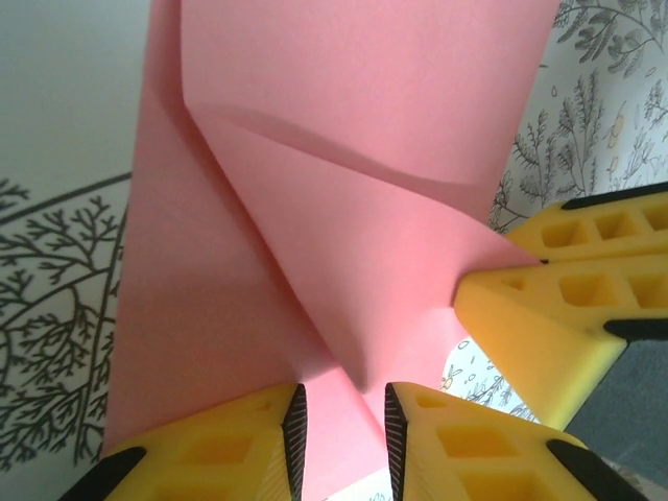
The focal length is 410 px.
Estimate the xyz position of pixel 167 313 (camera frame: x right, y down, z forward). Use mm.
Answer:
(-28, 10, 66)

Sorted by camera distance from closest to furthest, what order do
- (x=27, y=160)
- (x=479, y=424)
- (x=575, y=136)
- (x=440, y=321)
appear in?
(x=27, y=160)
(x=479, y=424)
(x=440, y=321)
(x=575, y=136)

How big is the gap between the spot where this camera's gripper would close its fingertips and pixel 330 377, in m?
0.006

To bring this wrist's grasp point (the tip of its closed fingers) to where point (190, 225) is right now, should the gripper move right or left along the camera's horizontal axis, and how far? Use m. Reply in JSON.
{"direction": "left", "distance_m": 0.025}

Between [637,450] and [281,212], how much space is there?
0.098 meters

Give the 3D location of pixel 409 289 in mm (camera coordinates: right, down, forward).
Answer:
(17, 9, 98)

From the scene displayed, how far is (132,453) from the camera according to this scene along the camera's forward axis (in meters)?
0.062

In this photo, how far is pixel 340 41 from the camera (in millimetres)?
69

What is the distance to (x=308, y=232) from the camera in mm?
74

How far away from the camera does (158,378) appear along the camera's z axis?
6.9 centimetres

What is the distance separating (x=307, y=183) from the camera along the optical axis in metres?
0.071

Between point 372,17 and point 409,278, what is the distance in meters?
0.055

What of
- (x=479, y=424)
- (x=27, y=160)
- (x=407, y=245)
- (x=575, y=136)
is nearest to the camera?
(x=27, y=160)

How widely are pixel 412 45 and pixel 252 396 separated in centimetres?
7.7

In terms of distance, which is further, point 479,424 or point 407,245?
point 407,245

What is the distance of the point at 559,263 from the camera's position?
0.324ft

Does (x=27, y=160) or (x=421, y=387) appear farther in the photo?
(x=421, y=387)

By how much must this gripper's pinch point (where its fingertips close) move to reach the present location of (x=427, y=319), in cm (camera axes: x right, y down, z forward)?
(2.2, -1.6, 1.4)

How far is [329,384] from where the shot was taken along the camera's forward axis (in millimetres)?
97

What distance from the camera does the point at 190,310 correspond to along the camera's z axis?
68 millimetres

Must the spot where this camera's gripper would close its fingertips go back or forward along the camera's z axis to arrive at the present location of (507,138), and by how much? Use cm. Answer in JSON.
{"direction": "forward", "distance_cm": 2.1}

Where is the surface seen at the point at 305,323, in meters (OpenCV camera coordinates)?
(-0.007, 0.015, 0.085)

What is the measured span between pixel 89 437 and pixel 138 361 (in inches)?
0.56

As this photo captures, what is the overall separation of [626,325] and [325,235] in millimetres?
62

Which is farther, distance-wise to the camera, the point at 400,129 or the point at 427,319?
the point at 427,319

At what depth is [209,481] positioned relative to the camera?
0.057 m

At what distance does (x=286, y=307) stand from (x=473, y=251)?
0.167 ft
